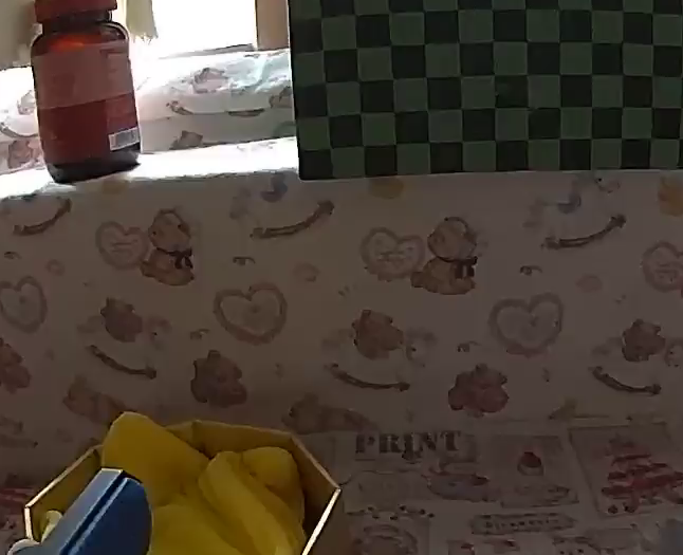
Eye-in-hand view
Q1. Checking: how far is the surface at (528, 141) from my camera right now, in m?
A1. around 0.250 metres

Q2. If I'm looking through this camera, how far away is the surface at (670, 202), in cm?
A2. around 27.1 centimetres

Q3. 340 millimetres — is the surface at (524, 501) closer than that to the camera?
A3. yep

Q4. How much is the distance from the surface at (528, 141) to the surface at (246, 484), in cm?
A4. around 18.0 centimetres

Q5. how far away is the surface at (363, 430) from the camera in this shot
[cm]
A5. around 33.1 centimetres

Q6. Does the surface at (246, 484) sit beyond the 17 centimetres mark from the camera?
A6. yep

